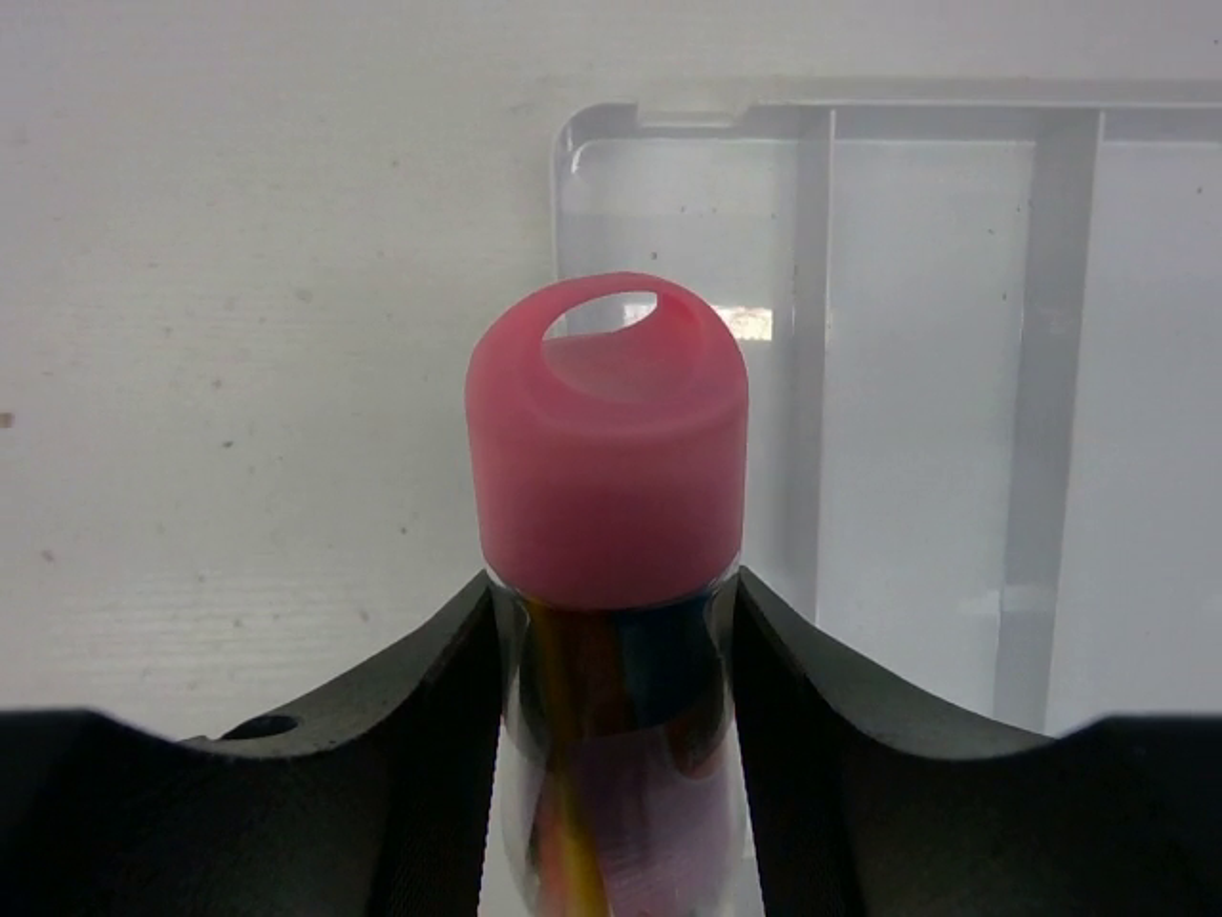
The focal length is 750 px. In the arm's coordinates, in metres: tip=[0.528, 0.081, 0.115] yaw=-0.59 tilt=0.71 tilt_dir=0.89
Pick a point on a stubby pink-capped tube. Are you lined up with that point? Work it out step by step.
Stubby pink-capped tube: at (608, 449)
Going straight down, the gripper lands at: (619, 560)
Error right in the image ≈ -0.004 m
Error up in the image ≈ 0.027 m
Image right, in the arm's axes = (cos(yaw), sin(yaw)) = (cos(-0.59), sin(-0.59)) = (0.831, -0.556)
Image up, in the arm's axes = (-sin(yaw), cos(yaw)) = (0.556, 0.831)
Move = error right · image right + error up · image up = -0.004 · (0.831, -0.556) + 0.027 · (0.556, 0.831) = (0.012, 0.025) m
Target = tip + move = (0.528, 0.081) + (0.012, 0.025) = (0.540, 0.106) m
Length of the move = √(0.012² + 0.025²) = 0.028 m
Lined up (within 0.02 m)? 0.028 ≥ 0.02, so no
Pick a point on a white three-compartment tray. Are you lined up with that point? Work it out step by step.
White three-compartment tray: at (955, 365)
Going straight down, the gripper lands at: (619, 560)
Error right in the image ≈ 0.118 m
Error up in the image ≈ 0.034 m
Image right, in the arm's axes = (cos(yaw), sin(yaw)) = (cos(-0.59), sin(-0.59)) = (0.831, -0.556)
Image up, in the arm's axes = (-sin(yaw), cos(yaw)) = (0.556, 0.831)
Move = error right · image right + error up · image up = 0.118 · (0.831, -0.556) + 0.034 · (0.556, 0.831) = (0.117, -0.037) m
Target = tip + move = (0.528, 0.081) + (0.117, -0.037) = (0.645, 0.044) m
Length of the move = √(0.117² + (-0.037)²) = 0.123 m
Lined up (within 0.02 m)? 0.123 ≥ 0.02, so no
